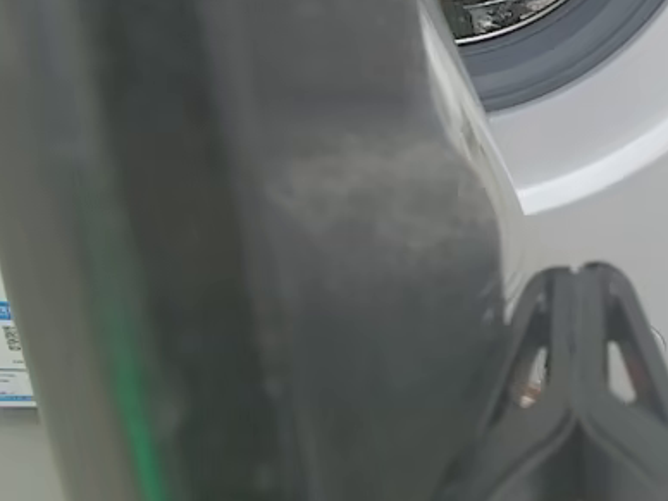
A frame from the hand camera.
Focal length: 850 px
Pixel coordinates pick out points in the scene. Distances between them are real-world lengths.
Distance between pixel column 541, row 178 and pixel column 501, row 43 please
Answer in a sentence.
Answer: Between pixel column 541, row 178 and pixel column 501, row 43, the distance is 3.8 inches.
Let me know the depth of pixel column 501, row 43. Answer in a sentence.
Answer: The range from the camera to pixel column 501, row 43 is 21.8 inches.
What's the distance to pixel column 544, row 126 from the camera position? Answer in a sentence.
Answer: The estimated depth of pixel column 544, row 126 from the camera is 22.1 inches.
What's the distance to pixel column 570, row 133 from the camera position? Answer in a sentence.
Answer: From where the picture was taken, pixel column 570, row 133 is about 22.1 inches away.
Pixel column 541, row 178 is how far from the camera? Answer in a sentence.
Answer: In camera coordinates, pixel column 541, row 178 has a depth of 23.0 inches.
